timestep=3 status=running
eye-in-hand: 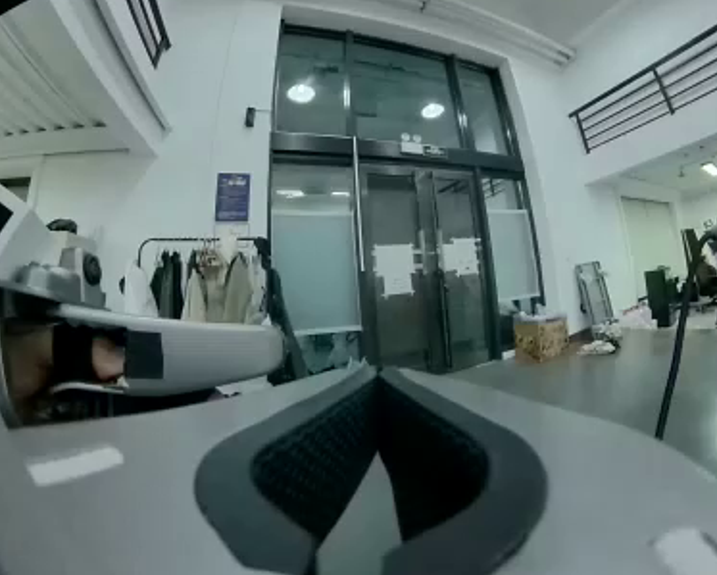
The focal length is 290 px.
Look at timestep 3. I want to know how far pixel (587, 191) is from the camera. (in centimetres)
approx. 370 centimetres

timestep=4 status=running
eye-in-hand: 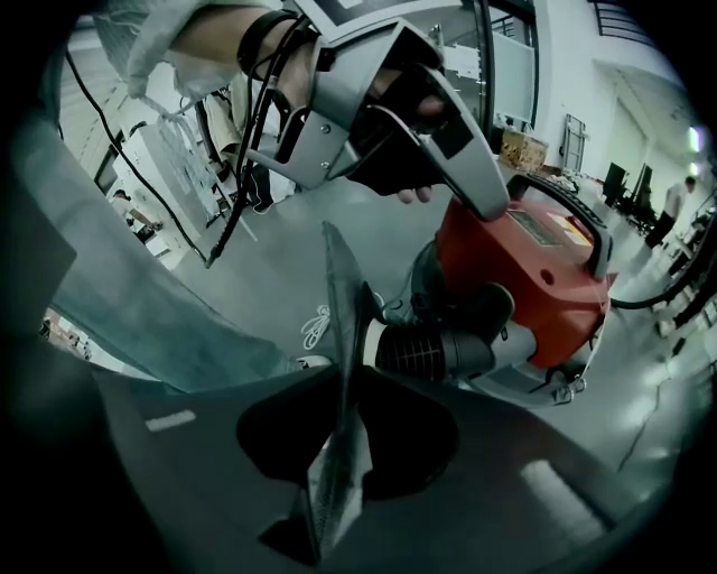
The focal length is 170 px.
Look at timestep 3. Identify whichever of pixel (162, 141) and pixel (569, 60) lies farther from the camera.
pixel (569, 60)

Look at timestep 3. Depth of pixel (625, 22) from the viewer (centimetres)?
approx. 221 centimetres

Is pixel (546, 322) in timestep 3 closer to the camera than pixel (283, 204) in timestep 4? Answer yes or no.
no

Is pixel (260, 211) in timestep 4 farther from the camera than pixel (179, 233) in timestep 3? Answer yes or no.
no

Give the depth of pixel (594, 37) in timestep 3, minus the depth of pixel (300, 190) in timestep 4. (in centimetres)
116 centimetres

